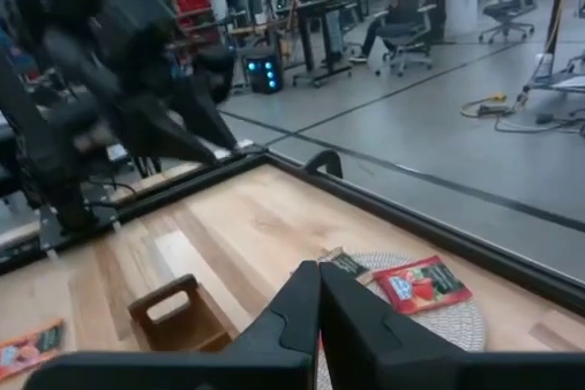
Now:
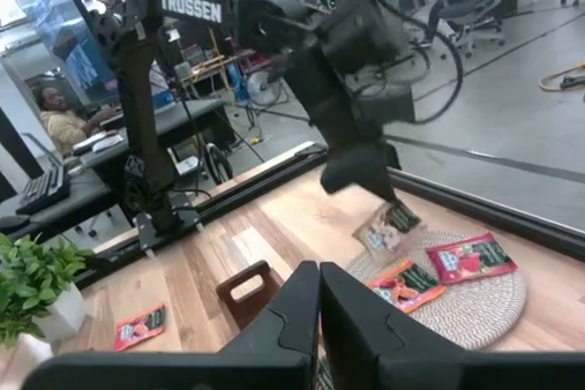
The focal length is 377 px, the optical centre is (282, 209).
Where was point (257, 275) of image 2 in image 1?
[182, 291]
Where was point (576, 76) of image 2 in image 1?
[490, 106]
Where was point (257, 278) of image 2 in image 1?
[182, 295]
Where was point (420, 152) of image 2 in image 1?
[352, 162]
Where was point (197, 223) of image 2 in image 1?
[114, 221]
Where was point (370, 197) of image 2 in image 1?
[312, 206]
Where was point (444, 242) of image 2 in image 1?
[393, 266]
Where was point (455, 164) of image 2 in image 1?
[383, 176]
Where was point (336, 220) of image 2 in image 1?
[274, 229]
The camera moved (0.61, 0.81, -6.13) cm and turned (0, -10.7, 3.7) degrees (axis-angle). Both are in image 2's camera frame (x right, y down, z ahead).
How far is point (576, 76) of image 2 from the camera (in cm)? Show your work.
In image 1: (490, 106)
Lens distortion: small
With the camera's turn undone = (490, 106) rotated by (0, 10.7, -3.7) degrees = (585, 75)
Parallax in x = 585 - 576 = 9 px, too small to triangulate
Depth ~ 278.4 cm
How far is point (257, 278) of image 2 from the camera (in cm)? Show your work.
In image 1: (182, 295)
Lens distortion: small
With the camera's turn undone = (182, 295) rotated by (0, 10.7, -3.7) degrees = (260, 296)
Parallax in y = 296 - 278 = 18 px
Pixels from centre = 296 - 209 = 87 px
Depth = (focal length * move down - pixels from centre * move ahead) / parallax = (377 * 0.81 - 87 * (-6.13)) / 18 = (305.37 - (-533.31)) / 18 = 838.68 / 18 = 46.6 cm
